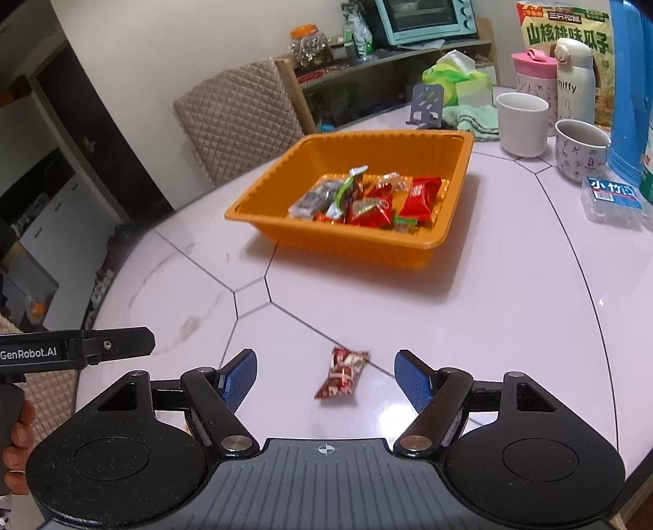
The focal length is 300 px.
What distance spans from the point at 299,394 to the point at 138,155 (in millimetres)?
1454

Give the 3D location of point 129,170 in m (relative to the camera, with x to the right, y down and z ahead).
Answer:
(-1.966, -1.117, 2.460)

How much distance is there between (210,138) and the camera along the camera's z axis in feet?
3.42

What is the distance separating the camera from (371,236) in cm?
26.4

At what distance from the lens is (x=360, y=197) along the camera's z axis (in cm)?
40.6

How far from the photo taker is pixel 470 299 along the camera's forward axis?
26.8 centimetres

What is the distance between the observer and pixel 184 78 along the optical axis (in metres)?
1.02

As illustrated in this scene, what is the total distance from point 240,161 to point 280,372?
3.519 ft

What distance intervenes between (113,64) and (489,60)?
1.67 metres

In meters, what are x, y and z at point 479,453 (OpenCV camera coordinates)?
(0.032, 0.035, 0.050)

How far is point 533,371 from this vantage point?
20.3 centimetres

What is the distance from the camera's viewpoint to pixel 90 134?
81.72 inches

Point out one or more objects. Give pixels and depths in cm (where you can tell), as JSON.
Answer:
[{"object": "small blue box", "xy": [612, 200]}, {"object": "white cup", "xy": [523, 122], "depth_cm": 32.2}, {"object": "red-wrapped snack", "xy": [342, 373], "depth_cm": 24.9}, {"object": "tissue pack", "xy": [457, 82], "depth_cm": 45.6}, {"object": "patterned mug", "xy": [582, 155]}, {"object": "phone stand", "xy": [427, 104], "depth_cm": 43.5}]

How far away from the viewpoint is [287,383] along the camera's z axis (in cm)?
27.7

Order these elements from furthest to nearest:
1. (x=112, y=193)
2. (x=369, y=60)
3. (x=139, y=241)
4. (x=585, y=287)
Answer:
(x=112, y=193) → (x=369, y=60) → (x=139, y=241) → (x=585, y=287)

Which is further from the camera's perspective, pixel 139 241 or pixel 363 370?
pixel 139 241

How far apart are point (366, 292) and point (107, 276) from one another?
2663 millimetres
